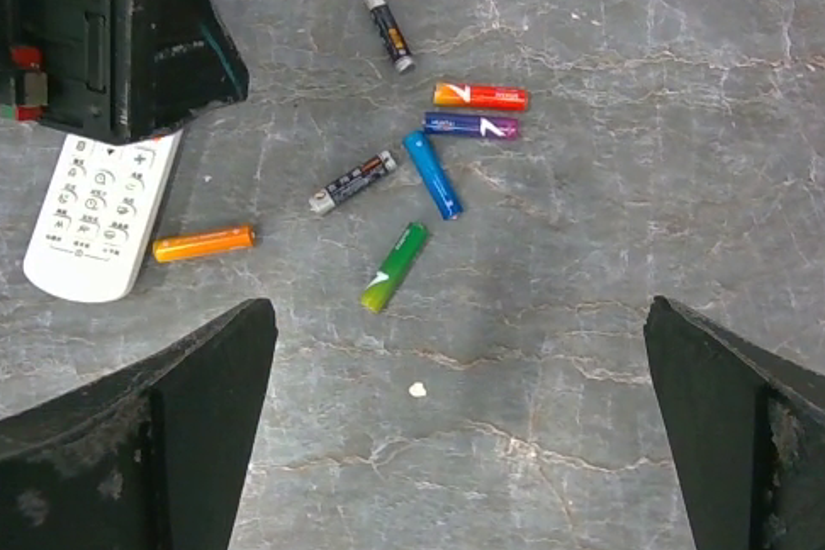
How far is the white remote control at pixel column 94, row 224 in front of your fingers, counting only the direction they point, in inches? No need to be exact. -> 4 inches.
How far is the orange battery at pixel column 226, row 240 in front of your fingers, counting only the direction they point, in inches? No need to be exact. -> 4 inches.
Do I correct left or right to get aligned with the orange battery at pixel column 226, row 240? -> Left.
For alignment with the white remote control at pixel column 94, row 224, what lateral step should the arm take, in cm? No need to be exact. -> 15 centimetres to the left.
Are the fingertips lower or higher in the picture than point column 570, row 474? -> Higher.
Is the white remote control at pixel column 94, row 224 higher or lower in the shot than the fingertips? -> Higher.
